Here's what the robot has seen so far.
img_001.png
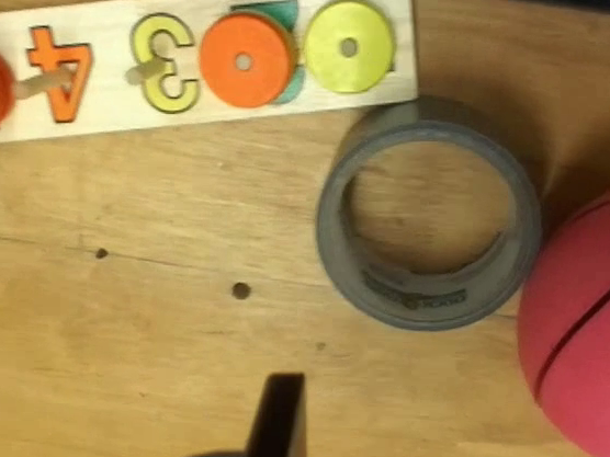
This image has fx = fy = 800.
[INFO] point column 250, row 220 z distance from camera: 39 cm.
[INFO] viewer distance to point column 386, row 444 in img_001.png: 42 cm.
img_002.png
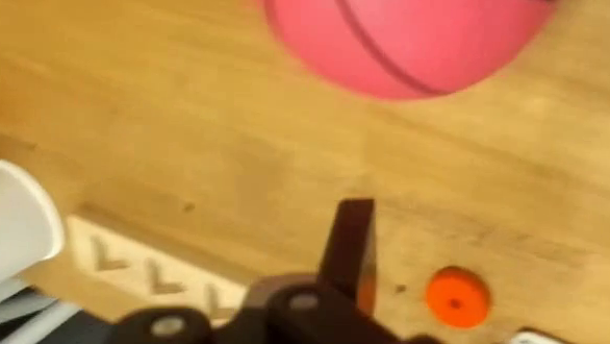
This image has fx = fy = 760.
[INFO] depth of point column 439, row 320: 46 cm.
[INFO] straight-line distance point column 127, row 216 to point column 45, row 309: 76 cm.
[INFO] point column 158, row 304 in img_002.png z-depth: 61 cm.
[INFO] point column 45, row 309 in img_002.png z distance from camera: 126 cm.
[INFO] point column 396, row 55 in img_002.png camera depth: 26 cm.
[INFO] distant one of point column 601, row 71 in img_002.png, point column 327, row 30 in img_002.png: Point column 601, row 71 in img_002.png.
